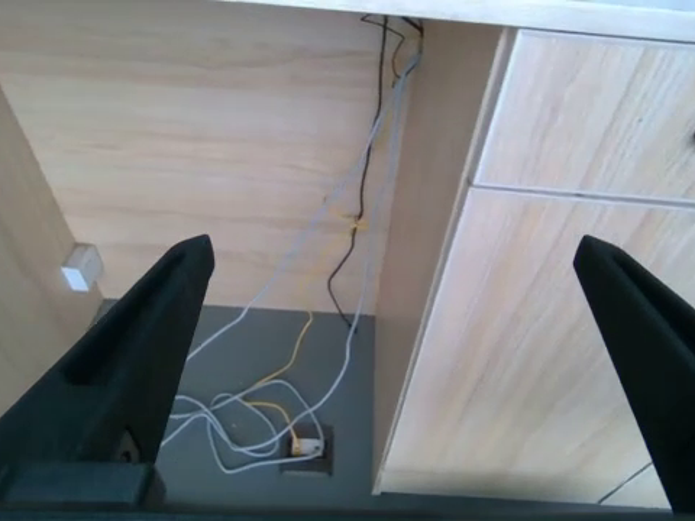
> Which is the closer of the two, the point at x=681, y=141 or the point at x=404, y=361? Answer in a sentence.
For the point at x=681, y=141 versus the point at x=404, y=361, closer to the camera is the point at x=681, y=141.
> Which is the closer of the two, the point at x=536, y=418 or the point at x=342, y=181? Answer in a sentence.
For the point at x=536, y=418 versus the point at x=342, y=181, closer to the camera is the point at x=536, y=418.
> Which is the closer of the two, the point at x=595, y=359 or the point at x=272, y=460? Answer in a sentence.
For the point at x=595, y=359 versus the point at x=272, y=460, closer to the camera is the point at x=595, y=359.
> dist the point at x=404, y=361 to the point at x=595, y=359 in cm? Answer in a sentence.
The direct distance between the point at x=404, y=361 and the point at x=595, y=359 works out to 23.2 centimeters.
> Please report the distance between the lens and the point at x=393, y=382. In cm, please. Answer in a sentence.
The depth of the point at x=393, y=382 is 76.7 centimeters.
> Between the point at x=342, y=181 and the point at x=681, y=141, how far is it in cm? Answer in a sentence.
The distance separating the point at x=681, y=141 and the point at x=342, y=181 is roughly 68.7 centimeters.
